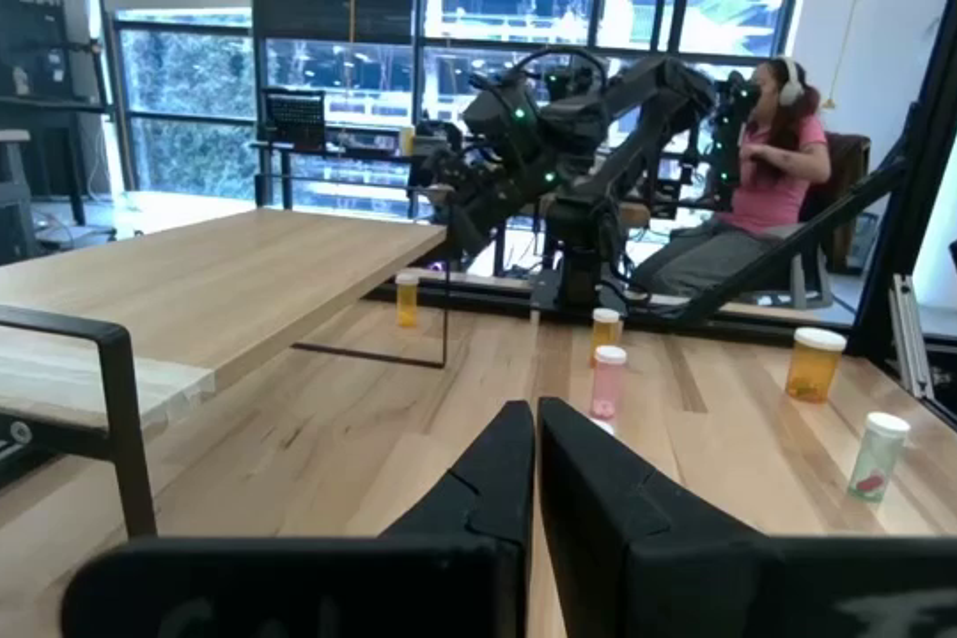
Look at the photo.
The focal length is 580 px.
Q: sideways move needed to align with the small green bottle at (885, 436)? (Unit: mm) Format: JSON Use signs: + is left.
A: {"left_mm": -284}
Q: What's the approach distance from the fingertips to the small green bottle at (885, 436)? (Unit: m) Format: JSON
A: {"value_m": 0.27}
